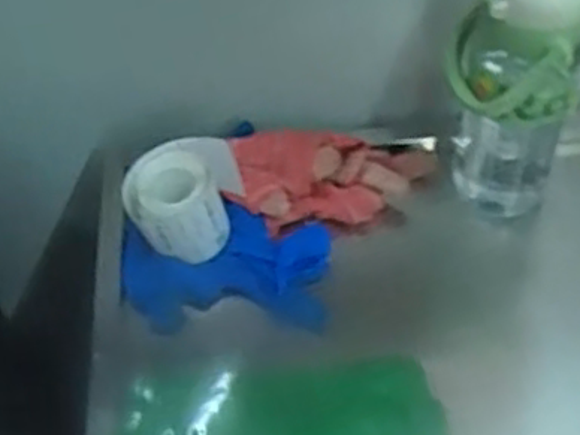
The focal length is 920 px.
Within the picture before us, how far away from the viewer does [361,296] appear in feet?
2.913

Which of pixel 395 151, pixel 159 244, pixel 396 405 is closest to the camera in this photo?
pixel 396 405

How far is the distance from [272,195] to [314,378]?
0.160 meters

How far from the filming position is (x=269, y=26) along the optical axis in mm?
769

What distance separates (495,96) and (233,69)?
289 millimetres

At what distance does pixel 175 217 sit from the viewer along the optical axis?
0.685 metres

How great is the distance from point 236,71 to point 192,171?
0.521 ft

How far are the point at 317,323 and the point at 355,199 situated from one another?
0.109 metres

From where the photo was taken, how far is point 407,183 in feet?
2.461

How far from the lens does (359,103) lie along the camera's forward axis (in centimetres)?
86.5

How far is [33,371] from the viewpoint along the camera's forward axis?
3.183 feet

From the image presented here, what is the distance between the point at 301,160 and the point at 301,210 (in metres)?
0.041

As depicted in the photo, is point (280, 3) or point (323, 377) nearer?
point (323, 377)

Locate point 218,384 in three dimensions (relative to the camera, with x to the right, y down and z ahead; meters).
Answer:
(-0.048, 0.113, 0.622)

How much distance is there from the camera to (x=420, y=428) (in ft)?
2.023

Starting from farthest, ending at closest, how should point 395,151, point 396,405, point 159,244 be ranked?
point 395,151
point 159,244
point 396,405

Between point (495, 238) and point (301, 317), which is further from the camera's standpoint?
point (495, 238)

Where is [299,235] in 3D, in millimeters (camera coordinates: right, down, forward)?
(8, 14, 713)

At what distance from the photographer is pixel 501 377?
38.88 inches

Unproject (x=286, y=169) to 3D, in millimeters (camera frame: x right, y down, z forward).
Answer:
(-3, -39, 746)

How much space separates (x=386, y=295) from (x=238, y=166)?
23.3cm

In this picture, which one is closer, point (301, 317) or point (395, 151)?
point (301, 317)

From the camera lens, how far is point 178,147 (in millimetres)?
698
